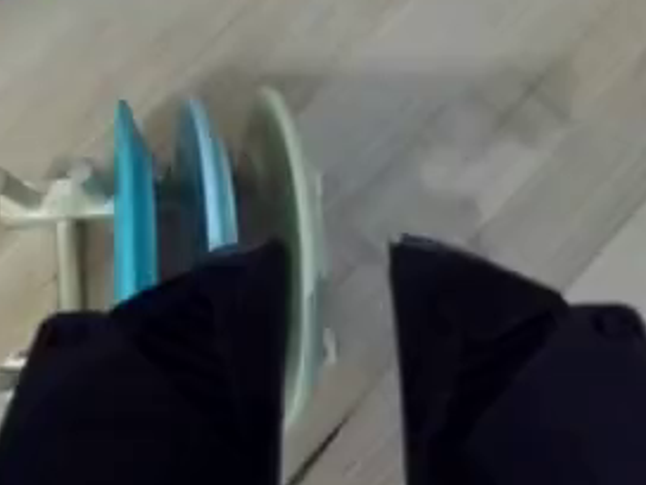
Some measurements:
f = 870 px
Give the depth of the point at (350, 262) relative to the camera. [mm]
365 millimetres
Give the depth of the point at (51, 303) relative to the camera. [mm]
352 millimetres
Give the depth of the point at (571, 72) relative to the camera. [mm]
383 millimetres
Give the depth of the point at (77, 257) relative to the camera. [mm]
350 millimetres
